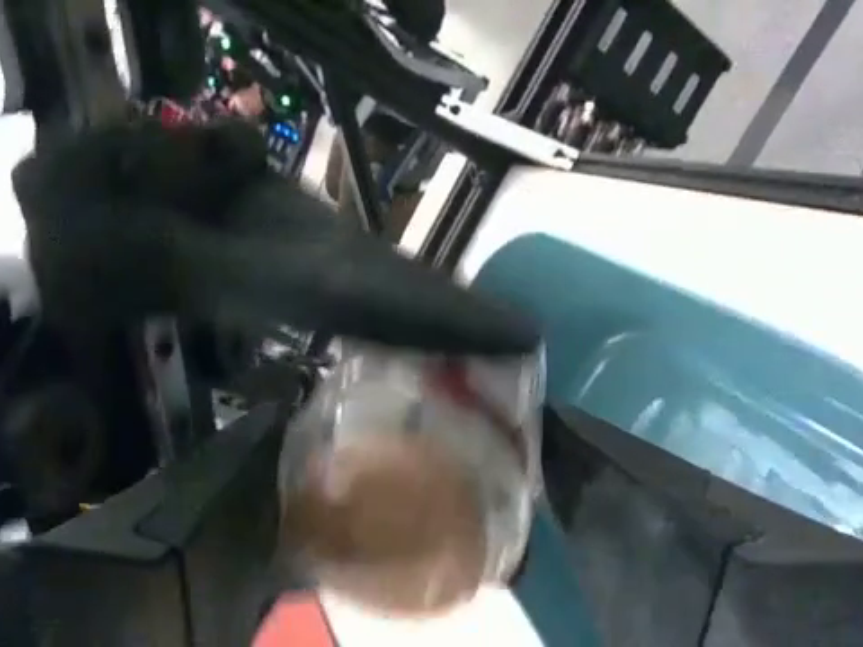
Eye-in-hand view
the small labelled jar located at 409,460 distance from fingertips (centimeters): 2.0
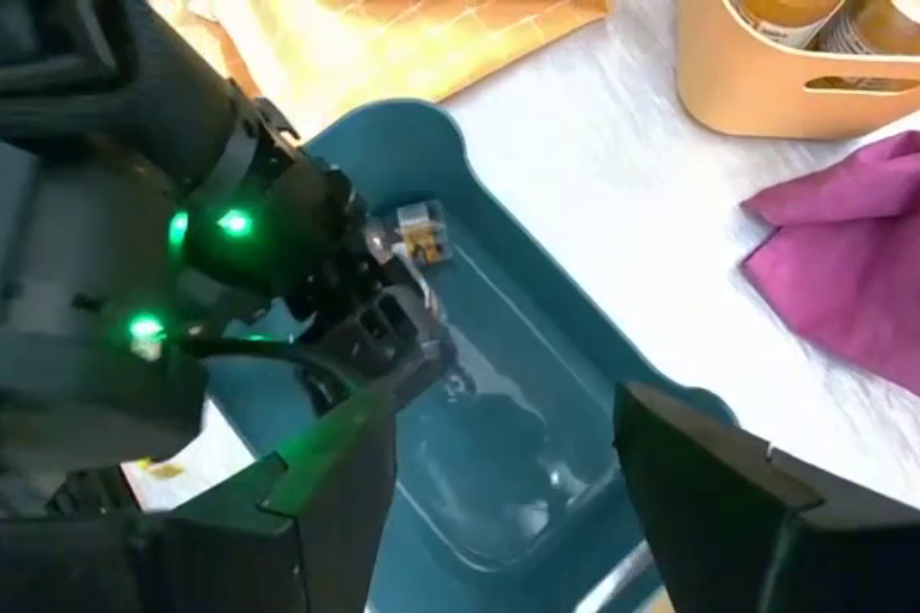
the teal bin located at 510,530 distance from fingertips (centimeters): 28.1
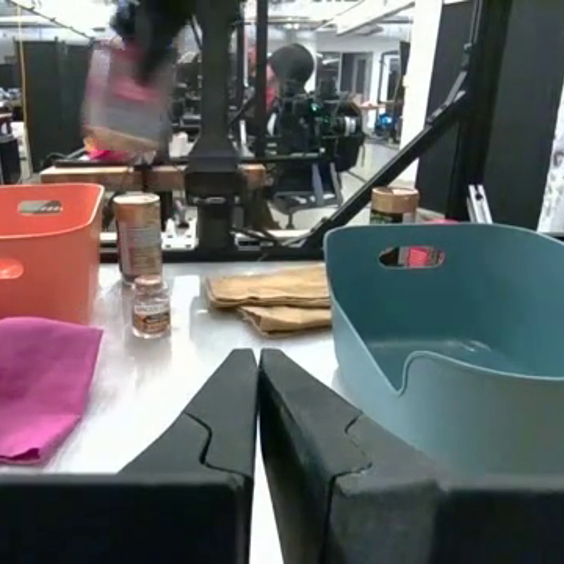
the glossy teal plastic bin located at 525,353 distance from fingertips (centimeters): 41.8
